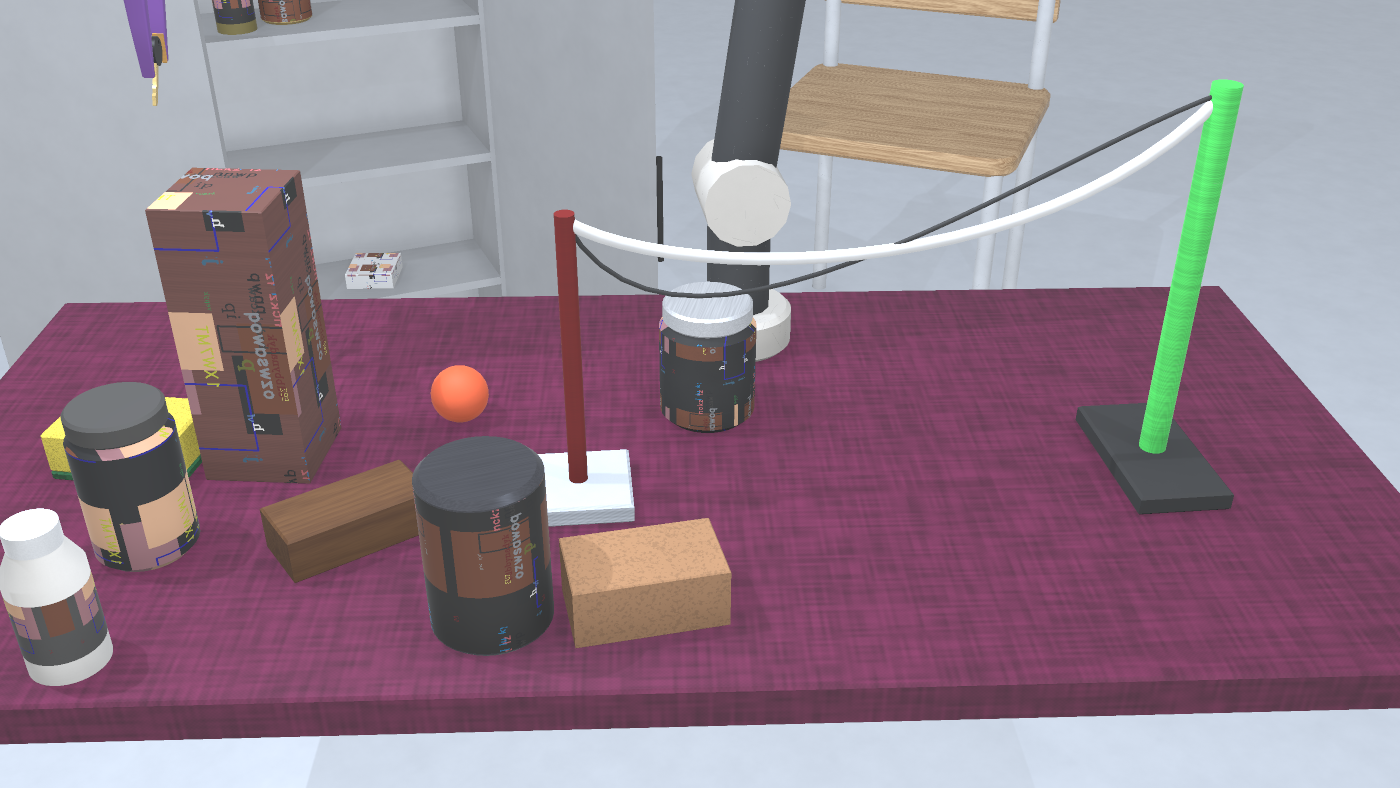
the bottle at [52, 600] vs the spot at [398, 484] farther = spot at [398, 484]
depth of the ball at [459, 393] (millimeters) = 963
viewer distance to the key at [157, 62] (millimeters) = 925
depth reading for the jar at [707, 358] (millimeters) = 938
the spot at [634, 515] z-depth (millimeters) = 875
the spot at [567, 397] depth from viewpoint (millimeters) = 860
